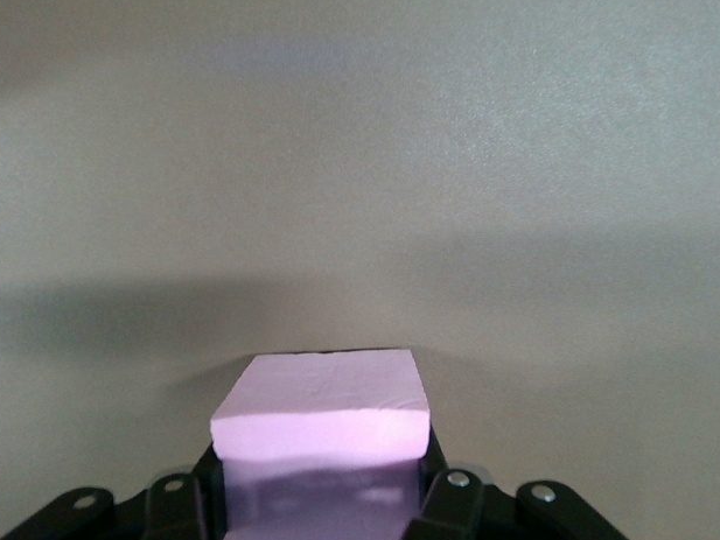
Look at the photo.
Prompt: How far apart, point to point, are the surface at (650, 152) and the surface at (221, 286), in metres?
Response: 0.181m

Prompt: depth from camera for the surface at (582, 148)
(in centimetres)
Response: 17.9cm

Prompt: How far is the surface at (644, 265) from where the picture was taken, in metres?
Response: 0.186m

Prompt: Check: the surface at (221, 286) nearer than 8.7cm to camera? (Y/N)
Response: N

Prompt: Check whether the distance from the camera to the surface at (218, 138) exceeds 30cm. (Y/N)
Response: N

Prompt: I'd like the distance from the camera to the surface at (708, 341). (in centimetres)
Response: 19.1cm

